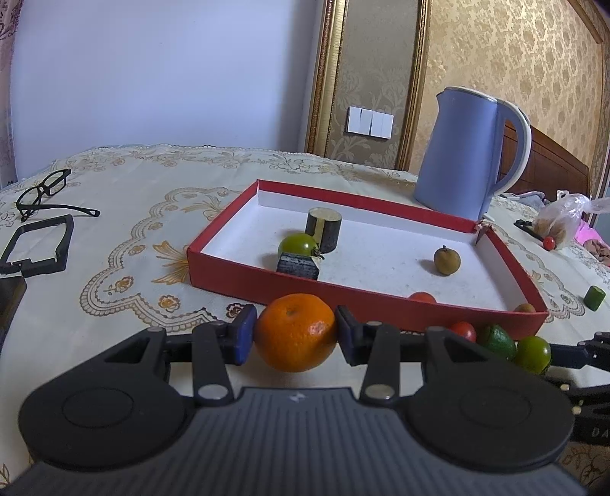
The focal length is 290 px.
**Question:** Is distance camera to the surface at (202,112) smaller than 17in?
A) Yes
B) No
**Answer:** B

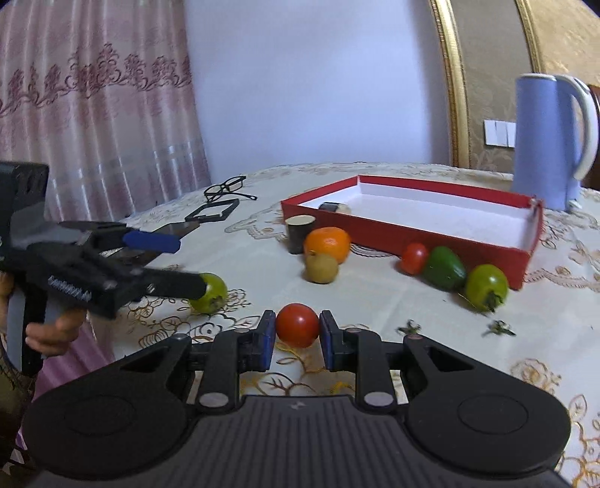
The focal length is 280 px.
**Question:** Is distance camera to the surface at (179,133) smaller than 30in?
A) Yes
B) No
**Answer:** B

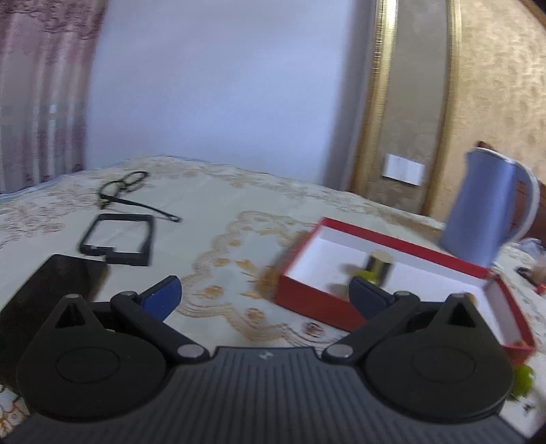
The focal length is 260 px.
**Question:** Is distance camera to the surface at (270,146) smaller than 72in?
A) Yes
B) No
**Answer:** A

